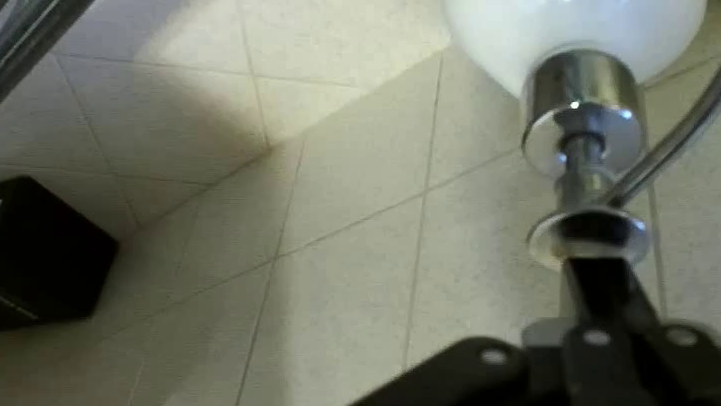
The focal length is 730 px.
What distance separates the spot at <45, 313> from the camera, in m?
0.557
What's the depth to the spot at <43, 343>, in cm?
60.3
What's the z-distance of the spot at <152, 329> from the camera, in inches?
18.9
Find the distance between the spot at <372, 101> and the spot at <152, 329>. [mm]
203
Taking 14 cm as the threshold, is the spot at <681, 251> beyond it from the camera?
yes
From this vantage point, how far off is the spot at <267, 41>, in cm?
40.2
